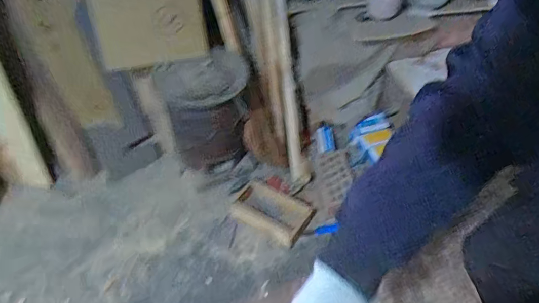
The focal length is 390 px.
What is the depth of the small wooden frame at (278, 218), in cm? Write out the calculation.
Endpoints: (236, 192), (303, 231)
True span ≈ 26.1 cm
Span in the image = √((303 - 236)² + (231 - 192)²) = 78 px
Depth = focal length · true span / span in the image = 390 · 26.1 / 78 = 130.5 cm
